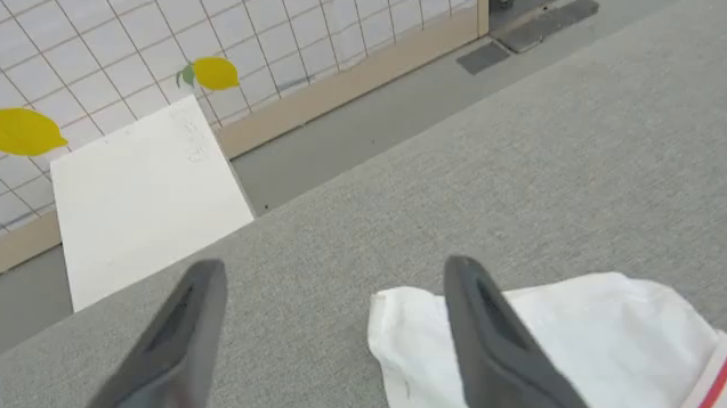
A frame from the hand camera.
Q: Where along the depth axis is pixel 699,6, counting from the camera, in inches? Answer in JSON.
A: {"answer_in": 14.9}
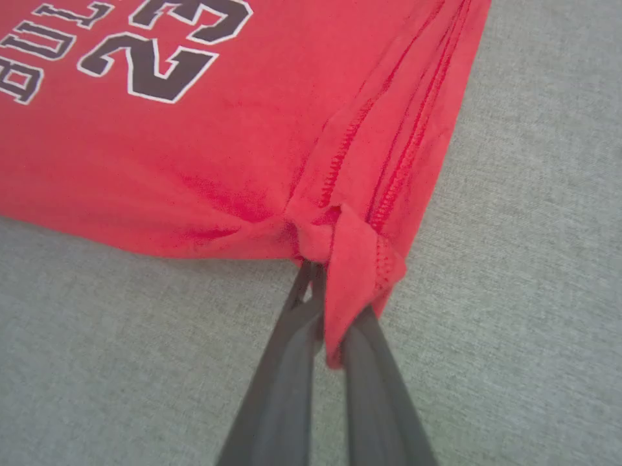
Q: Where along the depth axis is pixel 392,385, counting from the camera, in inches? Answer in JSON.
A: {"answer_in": 2.5}
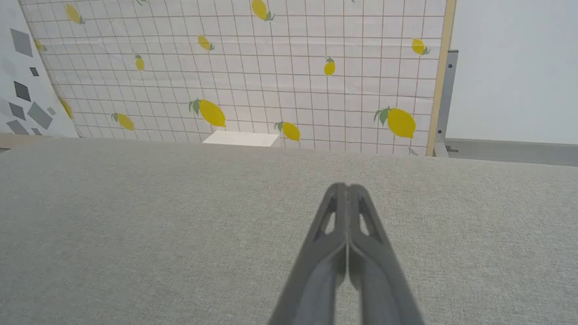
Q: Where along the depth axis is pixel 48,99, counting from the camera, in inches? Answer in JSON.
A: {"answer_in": 49.8}
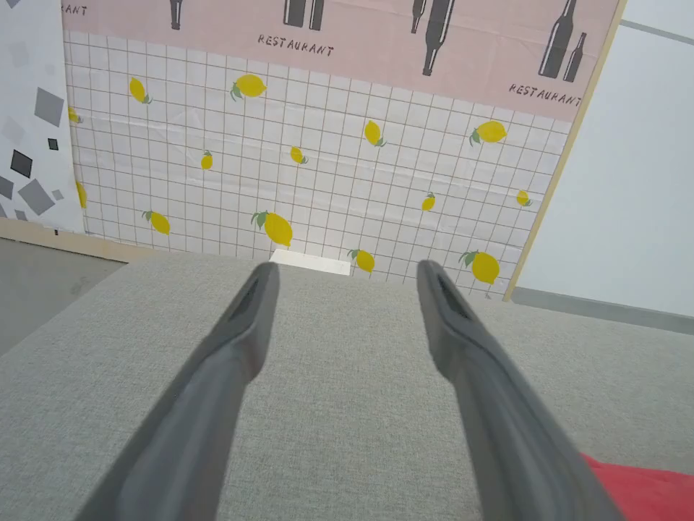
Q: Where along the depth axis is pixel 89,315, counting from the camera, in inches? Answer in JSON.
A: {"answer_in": 13.5}
